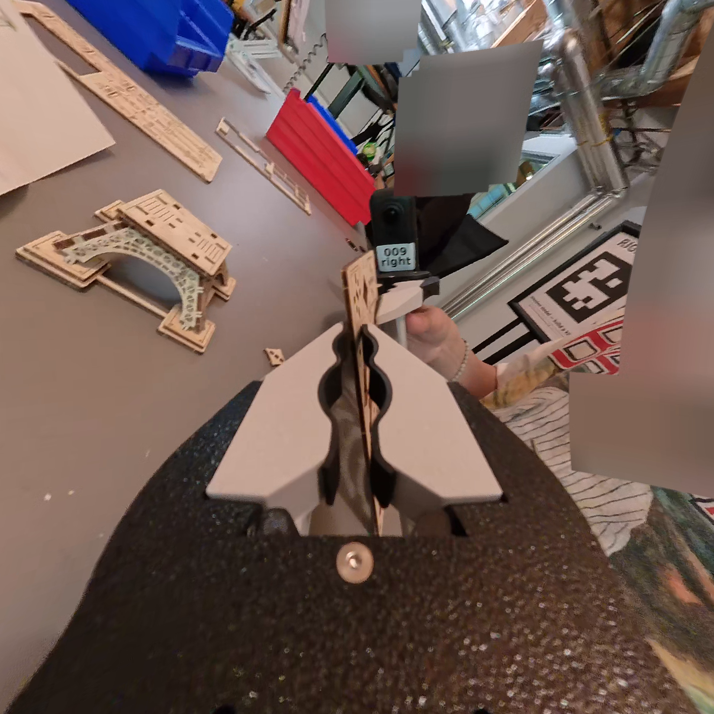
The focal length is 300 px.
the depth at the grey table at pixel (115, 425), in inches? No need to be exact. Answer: 5 inches
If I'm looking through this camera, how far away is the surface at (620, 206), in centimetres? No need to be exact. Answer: 331 centimetres
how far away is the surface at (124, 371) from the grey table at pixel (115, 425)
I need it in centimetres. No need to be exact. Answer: 3 centimetres
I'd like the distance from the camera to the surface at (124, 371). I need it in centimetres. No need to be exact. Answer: 14 centimetres
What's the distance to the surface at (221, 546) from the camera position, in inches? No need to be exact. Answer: 2 inches
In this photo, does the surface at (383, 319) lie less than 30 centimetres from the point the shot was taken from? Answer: yes
